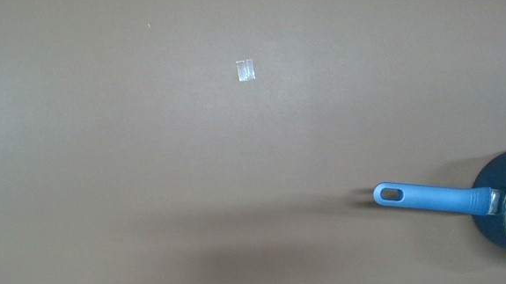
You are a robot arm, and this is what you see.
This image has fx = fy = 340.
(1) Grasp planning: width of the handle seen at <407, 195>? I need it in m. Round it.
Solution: That'd be about 0.03 metres.
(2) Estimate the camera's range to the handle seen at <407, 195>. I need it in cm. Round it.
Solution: It's roughly 43 centimetres from the lens.
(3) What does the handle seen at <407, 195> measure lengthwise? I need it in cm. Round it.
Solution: It's 16 centimetres long.
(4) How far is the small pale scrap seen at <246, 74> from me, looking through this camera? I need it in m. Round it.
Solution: Estimated at 0.50 metres.
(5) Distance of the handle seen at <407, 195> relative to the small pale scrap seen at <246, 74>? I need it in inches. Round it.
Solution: 11 inches or so.
